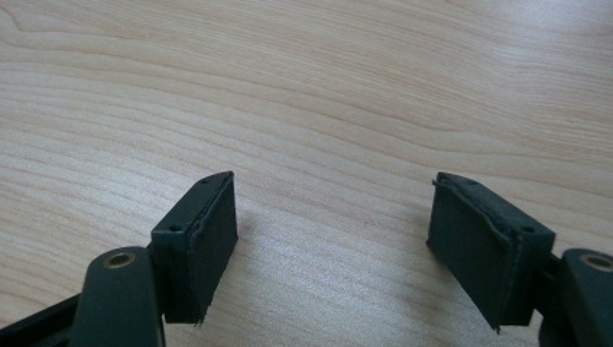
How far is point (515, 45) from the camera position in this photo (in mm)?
153

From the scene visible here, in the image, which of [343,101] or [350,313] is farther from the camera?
[343,101]

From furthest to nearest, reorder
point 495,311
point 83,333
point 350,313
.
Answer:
point 350,313 → point 495,311 → point 83,333

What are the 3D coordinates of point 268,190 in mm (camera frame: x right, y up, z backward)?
(-14, -6, -118)

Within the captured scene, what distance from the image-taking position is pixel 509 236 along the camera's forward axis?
0.209 ft

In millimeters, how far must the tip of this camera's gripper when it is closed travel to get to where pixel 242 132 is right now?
46

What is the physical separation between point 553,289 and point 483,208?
0.064 ft

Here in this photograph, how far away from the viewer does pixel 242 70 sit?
5.80 inches

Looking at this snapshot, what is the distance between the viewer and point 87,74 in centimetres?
14.7

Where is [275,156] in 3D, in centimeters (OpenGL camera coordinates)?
(-1.2, 0.6, -12.4)

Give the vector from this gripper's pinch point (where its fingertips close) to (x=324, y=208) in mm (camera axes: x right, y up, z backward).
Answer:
(-2, -6, -1)

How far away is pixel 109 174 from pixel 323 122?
0.285 feet

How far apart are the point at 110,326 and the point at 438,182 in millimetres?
80

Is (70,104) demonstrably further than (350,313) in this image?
Yes

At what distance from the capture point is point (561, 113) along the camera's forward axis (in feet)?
0.43

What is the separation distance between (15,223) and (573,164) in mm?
208

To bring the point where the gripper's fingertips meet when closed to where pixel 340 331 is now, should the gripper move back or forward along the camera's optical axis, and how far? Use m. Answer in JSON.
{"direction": "back", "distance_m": 0.018}

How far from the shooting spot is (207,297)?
71 millimetres

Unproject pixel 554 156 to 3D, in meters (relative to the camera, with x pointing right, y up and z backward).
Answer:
(0.097, 0.006, -0.121)

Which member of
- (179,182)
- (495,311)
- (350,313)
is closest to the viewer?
(495,311)

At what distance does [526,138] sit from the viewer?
12.6cm

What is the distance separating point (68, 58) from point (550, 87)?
22.6 cm

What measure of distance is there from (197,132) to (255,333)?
0.264ft

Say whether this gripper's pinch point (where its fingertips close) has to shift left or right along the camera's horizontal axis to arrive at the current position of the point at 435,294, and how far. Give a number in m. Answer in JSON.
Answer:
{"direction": "right", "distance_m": 0.032}

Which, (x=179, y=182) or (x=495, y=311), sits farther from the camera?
(x=179, y=182)

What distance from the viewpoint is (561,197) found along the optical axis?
0.371ft

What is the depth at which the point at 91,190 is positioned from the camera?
11.7cm
